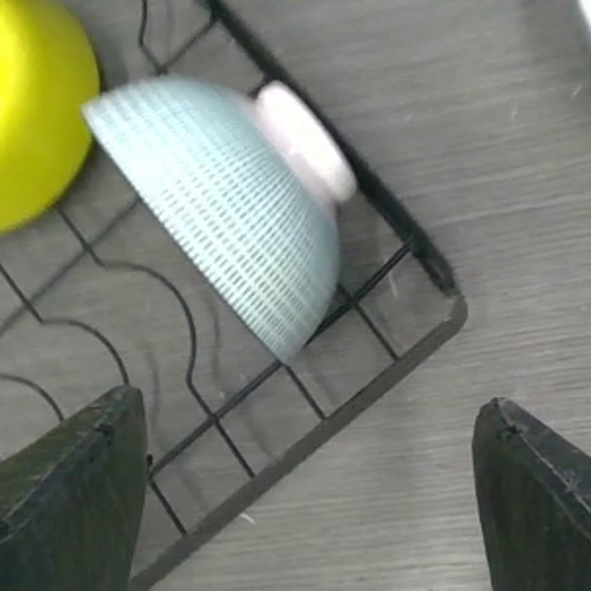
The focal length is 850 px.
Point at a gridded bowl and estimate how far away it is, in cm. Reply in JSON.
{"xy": [233, 165], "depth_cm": 25.2}
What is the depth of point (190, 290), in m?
0.342
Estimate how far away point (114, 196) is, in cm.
35.3
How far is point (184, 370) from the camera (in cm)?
33.9
